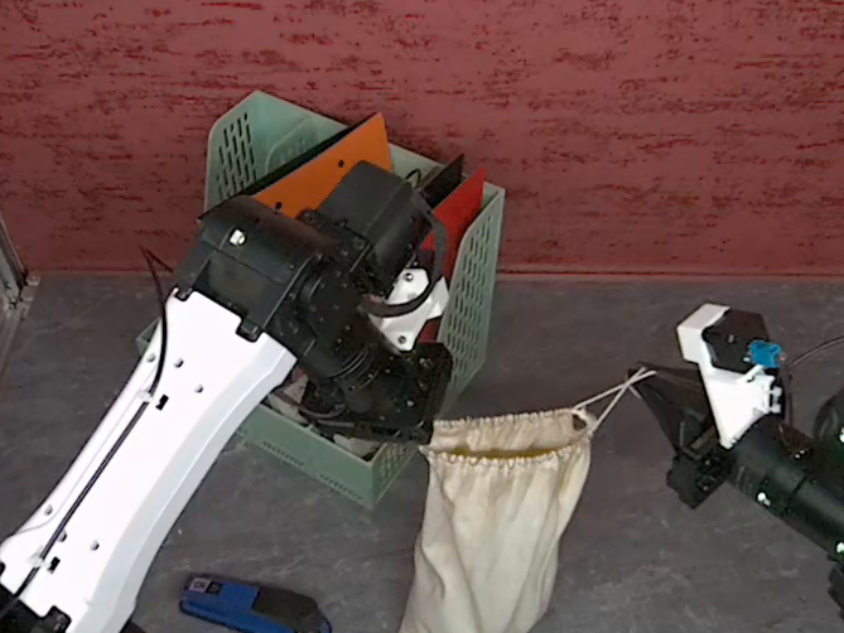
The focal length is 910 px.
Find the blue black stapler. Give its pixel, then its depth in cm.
(299, 621), 88.9 cm
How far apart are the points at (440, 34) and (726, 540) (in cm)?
62.9
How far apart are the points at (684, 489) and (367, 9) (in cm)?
61.3
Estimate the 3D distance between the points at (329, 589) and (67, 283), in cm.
58.7
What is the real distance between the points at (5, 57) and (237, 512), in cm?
56.7
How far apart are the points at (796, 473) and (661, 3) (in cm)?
58.1
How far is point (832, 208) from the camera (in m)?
1.19
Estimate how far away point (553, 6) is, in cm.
96.3
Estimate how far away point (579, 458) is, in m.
0.72
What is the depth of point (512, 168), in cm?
113.2
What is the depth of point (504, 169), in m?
1.13
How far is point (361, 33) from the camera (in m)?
0.98
